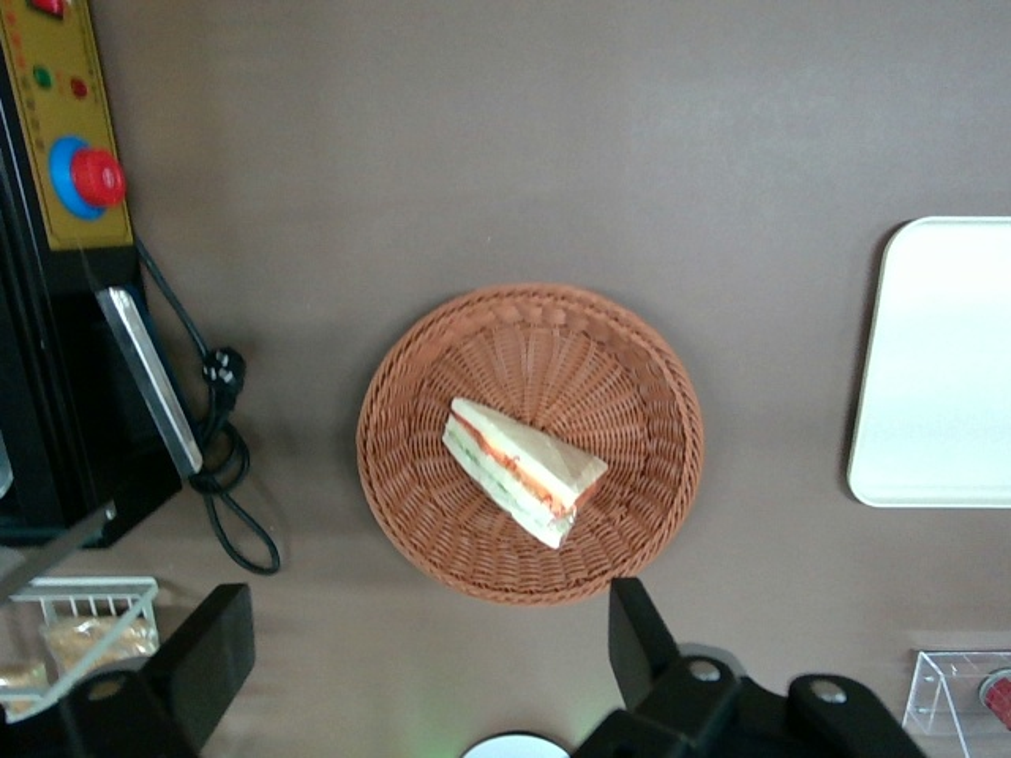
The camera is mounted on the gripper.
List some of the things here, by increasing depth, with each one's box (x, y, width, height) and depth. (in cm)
black machine: [0, 0, 182, 545]; 44.4 cm
sandwich: [442, 398, 165, 150]; 46.4 cm
black power cord: [136, 238, 145, 337]; 52.9 cm
brown wicker basket: [357, 284, 346, 321]; 53.4 cm
white tray: [848, 216, 163, 292]; 55.9 cm
packaged bread: [43, 616, 115, 57]; 61.5 cm
white wire basket: [0, 576, 160, 147]; 62.2 cm

